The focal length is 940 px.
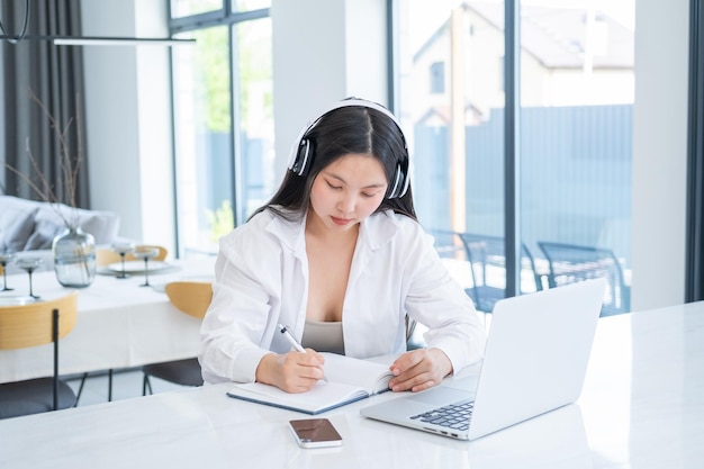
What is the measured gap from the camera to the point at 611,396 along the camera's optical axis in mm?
1728

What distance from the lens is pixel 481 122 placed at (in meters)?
4.82

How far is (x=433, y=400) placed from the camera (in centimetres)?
169

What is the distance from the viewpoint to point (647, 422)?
1.56 metres

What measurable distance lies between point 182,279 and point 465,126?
5.96ft

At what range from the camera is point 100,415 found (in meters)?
1.62

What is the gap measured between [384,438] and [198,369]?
2306 millimetres

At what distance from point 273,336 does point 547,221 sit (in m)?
2.64

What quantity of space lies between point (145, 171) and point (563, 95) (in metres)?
4.02

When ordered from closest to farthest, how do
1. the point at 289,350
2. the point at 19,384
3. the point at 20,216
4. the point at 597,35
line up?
the point at 289,350 → the point at 19,384 → the point at 597,35 → the point at 20,216

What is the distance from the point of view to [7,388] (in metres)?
3.31

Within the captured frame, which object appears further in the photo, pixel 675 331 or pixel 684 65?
pixel 684 65

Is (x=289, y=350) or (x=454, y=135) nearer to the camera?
(x=289, y=350)

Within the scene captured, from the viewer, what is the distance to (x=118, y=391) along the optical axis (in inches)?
195

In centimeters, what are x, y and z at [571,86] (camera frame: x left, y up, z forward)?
(-100, 67, 429)

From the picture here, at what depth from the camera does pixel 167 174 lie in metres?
7.56

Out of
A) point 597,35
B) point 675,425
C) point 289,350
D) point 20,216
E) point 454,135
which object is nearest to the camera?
point 675,425

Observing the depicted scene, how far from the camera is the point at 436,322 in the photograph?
7.06 feet

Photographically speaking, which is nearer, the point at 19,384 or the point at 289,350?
the point at 289,350

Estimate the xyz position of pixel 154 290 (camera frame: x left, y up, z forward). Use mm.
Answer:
(772, -220, 3697)

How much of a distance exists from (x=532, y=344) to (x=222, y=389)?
0.61m

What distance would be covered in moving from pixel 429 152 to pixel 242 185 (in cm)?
195

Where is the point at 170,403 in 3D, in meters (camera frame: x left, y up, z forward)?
(0.32, -0.30, 1.69)
